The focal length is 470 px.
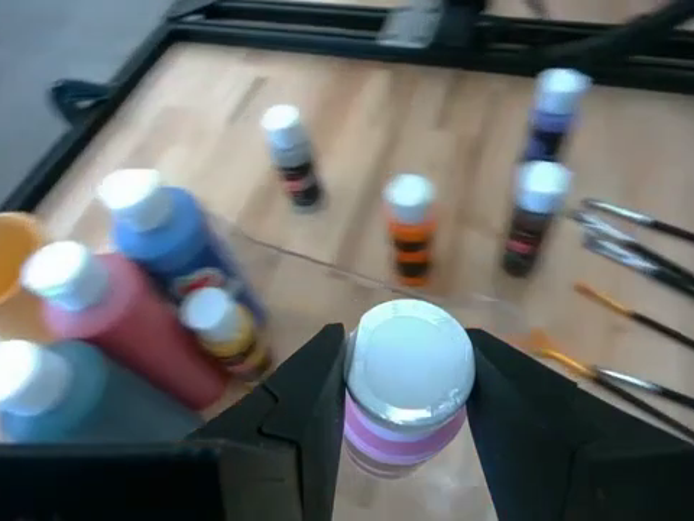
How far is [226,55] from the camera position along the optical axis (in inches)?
22.71

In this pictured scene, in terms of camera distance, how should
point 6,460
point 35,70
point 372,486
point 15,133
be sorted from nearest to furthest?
1. point 6,460
2. point 372,486
3. point 15,133
4. point 35,70

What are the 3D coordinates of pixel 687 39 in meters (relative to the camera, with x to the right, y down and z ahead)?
(0.344, -0.223, 0.459)

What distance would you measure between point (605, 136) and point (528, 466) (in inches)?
17.42

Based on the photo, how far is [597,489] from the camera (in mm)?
53

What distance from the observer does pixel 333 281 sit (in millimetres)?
388

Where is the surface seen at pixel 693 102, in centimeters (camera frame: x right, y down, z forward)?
(33.3, -15.2, 43.7)

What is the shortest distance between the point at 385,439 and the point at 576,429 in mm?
46

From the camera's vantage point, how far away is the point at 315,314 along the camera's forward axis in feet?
1.224

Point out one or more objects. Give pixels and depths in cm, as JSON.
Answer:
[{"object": "white cap", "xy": [402, 390], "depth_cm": 8.9}]

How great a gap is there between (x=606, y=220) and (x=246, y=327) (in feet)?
0.986

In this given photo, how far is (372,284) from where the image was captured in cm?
38.1

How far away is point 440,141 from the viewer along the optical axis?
454 millimetres

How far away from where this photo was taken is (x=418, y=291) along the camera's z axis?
0.372 metres

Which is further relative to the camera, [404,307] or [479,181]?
[479,181]

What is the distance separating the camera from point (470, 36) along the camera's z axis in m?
0.481

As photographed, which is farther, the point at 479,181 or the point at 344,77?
the point at 344,77

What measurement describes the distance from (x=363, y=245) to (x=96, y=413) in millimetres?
243
